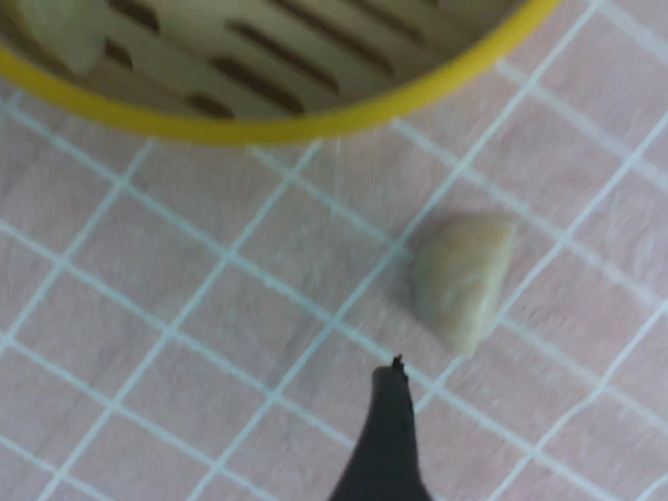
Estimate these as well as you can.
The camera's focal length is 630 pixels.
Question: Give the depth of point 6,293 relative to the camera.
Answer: Its depth is about 9.3 inches.

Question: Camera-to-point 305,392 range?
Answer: About 9.8 inches from the camera.

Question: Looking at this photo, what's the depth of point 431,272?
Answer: About 9.0 inches.

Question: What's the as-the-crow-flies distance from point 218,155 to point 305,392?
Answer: 3.8 inches

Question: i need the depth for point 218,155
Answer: Looks like 9.1 inches.

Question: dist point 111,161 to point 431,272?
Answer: It comes to 4.9 inches.

